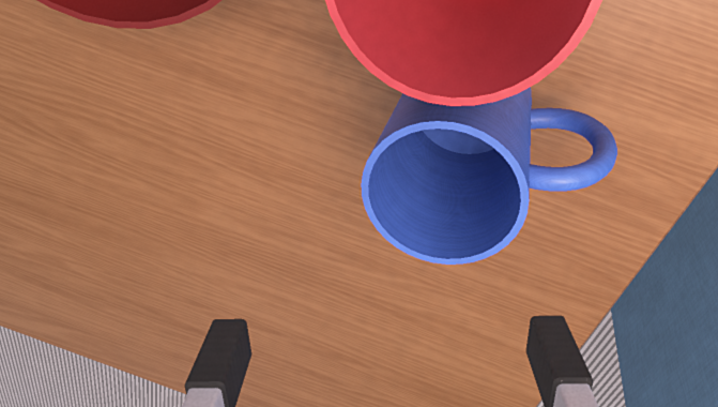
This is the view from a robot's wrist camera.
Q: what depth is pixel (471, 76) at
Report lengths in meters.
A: Roughly 0.198 m.
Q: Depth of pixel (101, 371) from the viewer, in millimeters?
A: Roughly 1864 mm.
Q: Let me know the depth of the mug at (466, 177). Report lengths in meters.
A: Roughly 0.290 m.
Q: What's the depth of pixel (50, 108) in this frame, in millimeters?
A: Roughly 383 mm.
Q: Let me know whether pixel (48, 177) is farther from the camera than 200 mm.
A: Yes.
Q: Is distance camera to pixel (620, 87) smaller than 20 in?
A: Yes.
